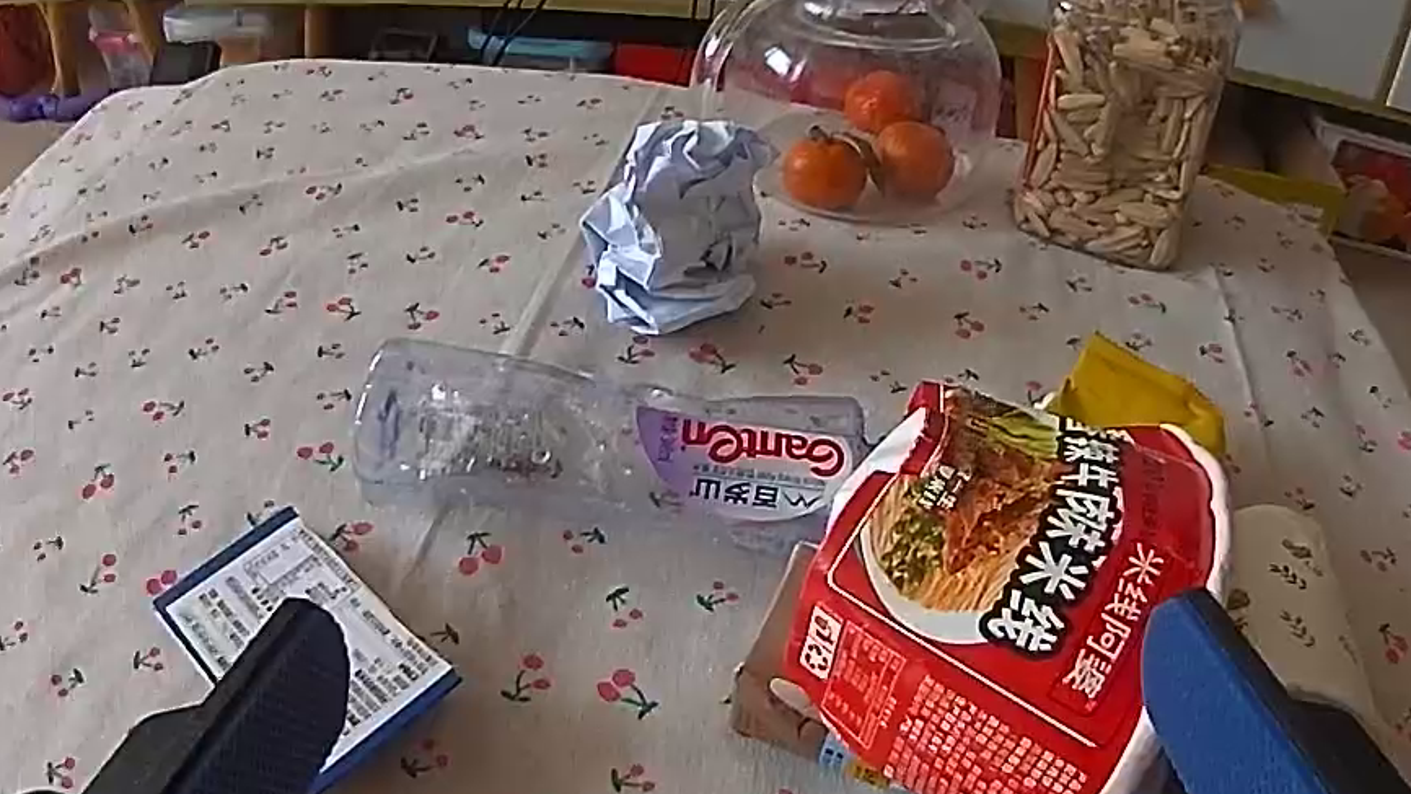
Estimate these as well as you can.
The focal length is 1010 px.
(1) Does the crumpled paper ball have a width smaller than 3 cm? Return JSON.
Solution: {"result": false}
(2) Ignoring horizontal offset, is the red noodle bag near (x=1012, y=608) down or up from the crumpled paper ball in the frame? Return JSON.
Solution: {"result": "down"}
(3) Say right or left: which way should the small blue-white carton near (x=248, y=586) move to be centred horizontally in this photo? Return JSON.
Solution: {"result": "right"}
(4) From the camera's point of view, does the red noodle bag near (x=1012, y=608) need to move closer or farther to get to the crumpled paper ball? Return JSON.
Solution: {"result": "farther"}
